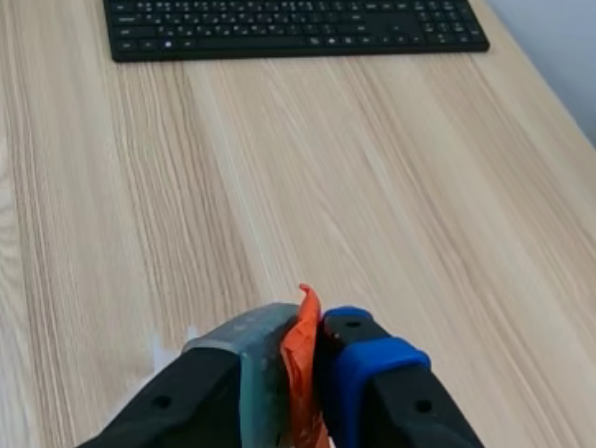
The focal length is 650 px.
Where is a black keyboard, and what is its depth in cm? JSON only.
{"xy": [162, 20], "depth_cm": 65.0}
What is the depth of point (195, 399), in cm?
8.8
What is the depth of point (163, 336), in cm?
47.0
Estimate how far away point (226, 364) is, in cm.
9.7
